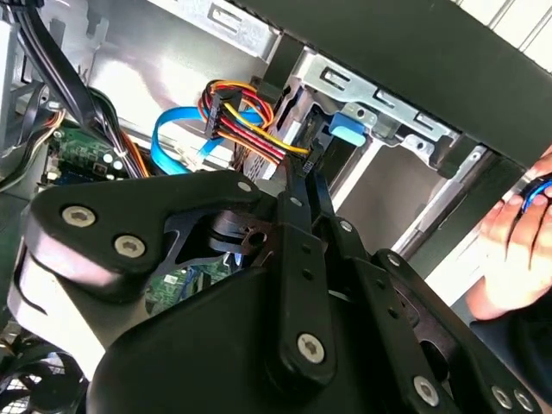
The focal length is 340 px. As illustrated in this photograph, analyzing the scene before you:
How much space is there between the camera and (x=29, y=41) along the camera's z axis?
0.504ft

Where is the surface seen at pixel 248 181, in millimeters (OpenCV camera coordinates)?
(-9, -8, 123)

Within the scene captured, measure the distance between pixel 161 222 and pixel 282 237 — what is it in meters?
0.034

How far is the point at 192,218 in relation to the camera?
0.099 meters

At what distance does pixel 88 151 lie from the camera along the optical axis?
297 mm

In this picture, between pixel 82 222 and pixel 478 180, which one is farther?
pixel 478 180

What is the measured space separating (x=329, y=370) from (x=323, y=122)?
0.393 feet

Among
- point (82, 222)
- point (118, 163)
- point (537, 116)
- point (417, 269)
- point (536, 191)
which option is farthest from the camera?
point (536, 191)

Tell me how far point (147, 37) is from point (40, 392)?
33.2 cm

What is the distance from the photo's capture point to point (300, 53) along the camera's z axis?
0.420ft

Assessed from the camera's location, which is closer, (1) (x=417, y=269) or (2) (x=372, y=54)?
(2) (x=372, y=54)

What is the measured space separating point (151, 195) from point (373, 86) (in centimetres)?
9.7

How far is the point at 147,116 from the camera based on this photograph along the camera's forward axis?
11.88 inches

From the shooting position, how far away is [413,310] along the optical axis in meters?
0.108

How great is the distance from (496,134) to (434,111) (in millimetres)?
33

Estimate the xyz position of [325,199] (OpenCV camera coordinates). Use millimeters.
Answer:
(21, -2, 146)

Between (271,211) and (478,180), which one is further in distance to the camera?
(478,180)

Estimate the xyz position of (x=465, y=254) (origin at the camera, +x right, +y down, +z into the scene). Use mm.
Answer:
(239, 63, 426)

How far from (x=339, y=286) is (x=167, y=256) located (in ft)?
0.172

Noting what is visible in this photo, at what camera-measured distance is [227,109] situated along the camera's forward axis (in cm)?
16.0

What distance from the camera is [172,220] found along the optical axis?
0.090m

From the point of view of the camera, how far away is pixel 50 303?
0.235 feet

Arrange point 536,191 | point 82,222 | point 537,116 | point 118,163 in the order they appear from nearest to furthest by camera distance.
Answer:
point 82,222
point 537,116
point 118,163
point 536,191
